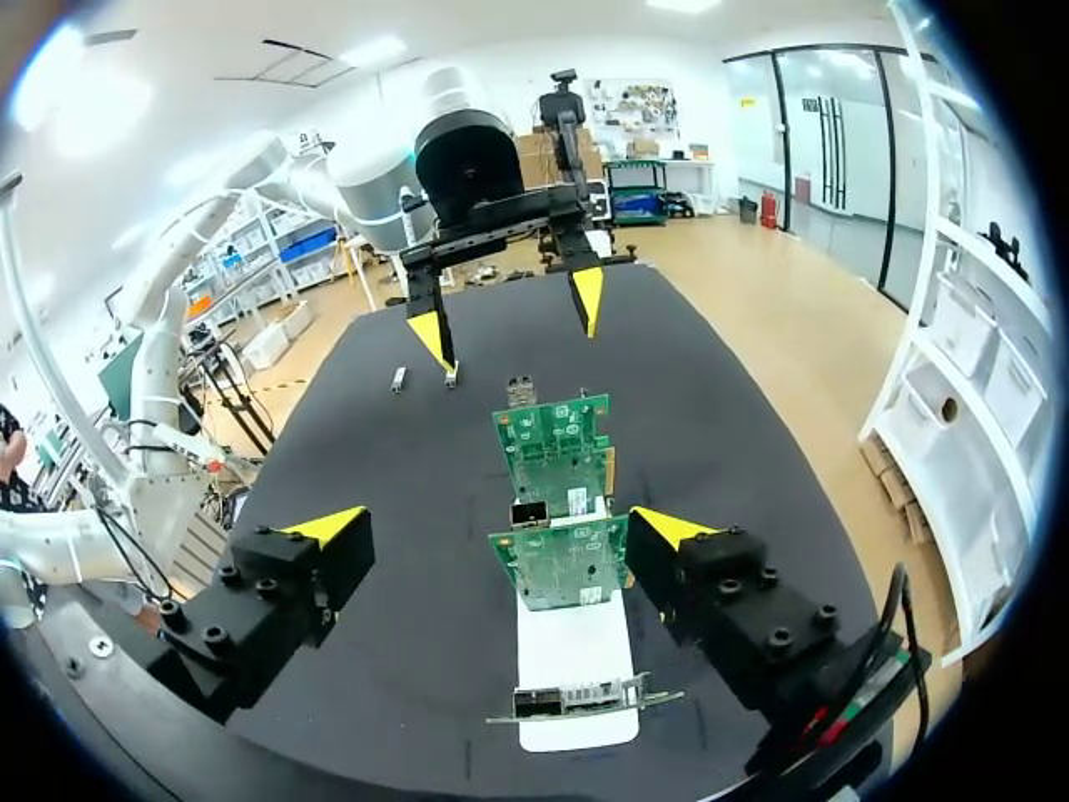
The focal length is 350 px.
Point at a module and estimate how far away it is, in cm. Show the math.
Location: (562, 463)
Edge pixels: (508, 466), (614, 451)
Apparent size = sqrt((614 - 508)^2 + (466 - 451)^2) = 107 px
Physical size ≈ 6.8 cm
Depth = focal length * physical size / apparent size = 350 * 6.8 / 107 = 22.2 cm
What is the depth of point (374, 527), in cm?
31.6
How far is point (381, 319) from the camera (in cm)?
70.8
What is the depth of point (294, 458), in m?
0.416
